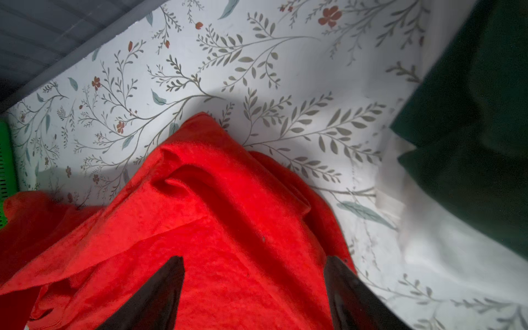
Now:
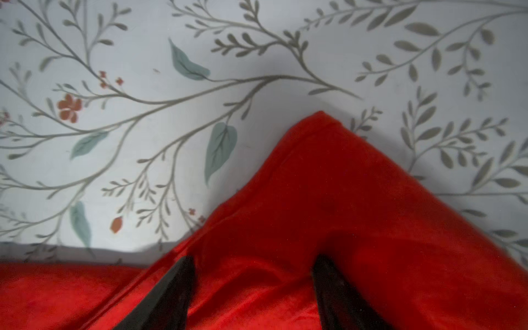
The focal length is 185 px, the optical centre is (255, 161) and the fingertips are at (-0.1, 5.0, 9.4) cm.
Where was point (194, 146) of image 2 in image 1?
[163, 136]
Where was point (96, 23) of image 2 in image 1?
[126, 88]
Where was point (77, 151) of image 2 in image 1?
[123, 146]
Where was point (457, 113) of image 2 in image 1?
[267, 97]
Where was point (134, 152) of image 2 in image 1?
[143, 143]
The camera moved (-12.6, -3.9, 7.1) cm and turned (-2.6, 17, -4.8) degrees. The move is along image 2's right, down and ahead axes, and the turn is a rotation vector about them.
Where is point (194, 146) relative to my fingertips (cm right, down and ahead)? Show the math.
Match in image 1: (163, 136)
Lens distortion: small
Corrected for the turn = (163, 136) rotated by (2.6, -17, 4.8) degrees = (82, 108)
Shift in x = 82 - 194 = -112 px
Pixels from centre = 82 - 255 = -173 px
Depth = (focal length * move right - pixels from centre * move ahead) / shift = (185 * (-12.6) - (-173) * 7.1) / (-112) = (-2331 - (-1228.3)) / (-112) = -1102.7 / (-112) = 9.8 cm
Right of the camera = (x - centre x) * depth / focal length = (194 - 255) * 9.8 / 185 = -3.2 cm
Down from the camera = (y - centre y) * depth / focal length = (146 - 161) * 9.8 / 185 = -0.8 cm
Offset = (right, down, depth) - fingertips = (-3.2, -0.8, 9.8) - (-0.1, 5.0, 9.4) = (-3.1, -5.8, 0.4) cm
Between the fingers? no
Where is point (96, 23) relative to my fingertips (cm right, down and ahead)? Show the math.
Match in image 1: (126, 88)
Lens distortion: small
Corrected for the turn = (126, 88) rotated by (2.6, -17, 4.8) degrees = (24, 35)
Shift in x = 24 - 96 = -72 px
Pixels from centre = 24 - 255 = -231 px
Depth = (focal length * move right - pixels from centre * move ahead) / shift = (185 * (-12.6) - (-231) * 7.1) / (-72) = (-2331 - (-1640.1)) / (-72) = -690.9 / (-72) = 9.6 cm
Right of the camera: about -8.2 cm
Down from the camera: about -6.7 cm
Offset = (right, down, depth) - fingertips = (-8.2, -6.7, 9.6) - (-0.1, 5.0, 9.4) = (-8.1, -11.7, 0.2) cm
Between the fingers? no
